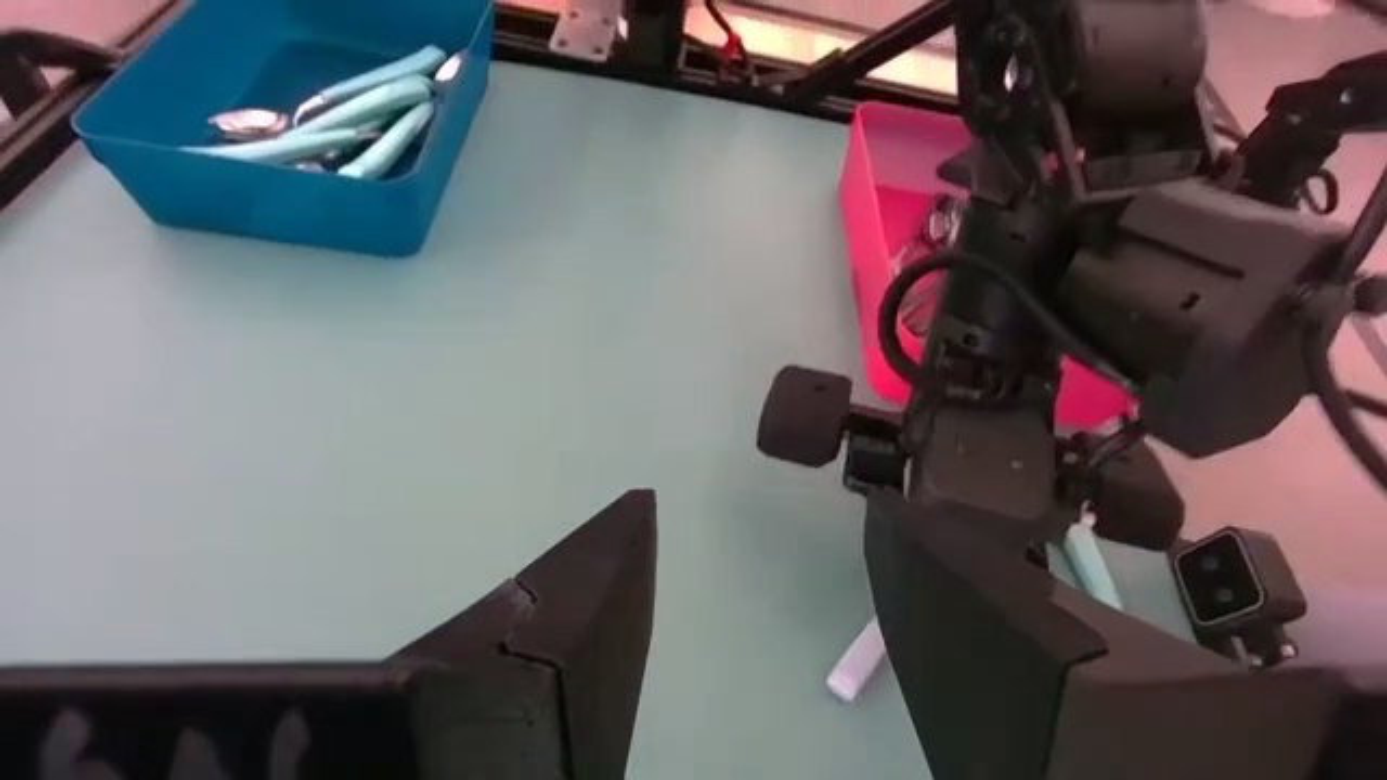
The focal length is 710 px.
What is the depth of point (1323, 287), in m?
0.194
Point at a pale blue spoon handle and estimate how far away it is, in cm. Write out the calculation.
Location: (406, 89)
Endpoints: (287, 135), (430, 84)
Span in the image = √((430 − 287)² + (135 − 84)²) = 152 px
True span ≈ 10.8 cm
Depth = focal length × true span ÷ span in the image = 710 × 10.8 ÷ 152 = 50.4 cm
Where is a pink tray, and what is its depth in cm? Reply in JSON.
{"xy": [902, 139], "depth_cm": 55.8}
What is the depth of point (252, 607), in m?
0.315
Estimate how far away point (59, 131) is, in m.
0.452
